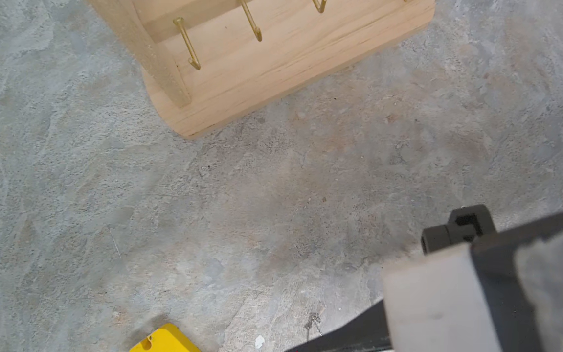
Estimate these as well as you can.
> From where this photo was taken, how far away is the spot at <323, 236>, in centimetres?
Maybe 26.1 cm.
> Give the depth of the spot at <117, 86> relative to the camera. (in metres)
0.282 m from the camera.
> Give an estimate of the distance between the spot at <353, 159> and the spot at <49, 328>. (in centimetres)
26.4 cm
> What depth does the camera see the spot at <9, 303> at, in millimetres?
Roughly 261 mm from the viewpoint.
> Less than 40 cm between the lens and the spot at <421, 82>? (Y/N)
Y
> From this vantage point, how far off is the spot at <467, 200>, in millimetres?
It's about 261 mm away.
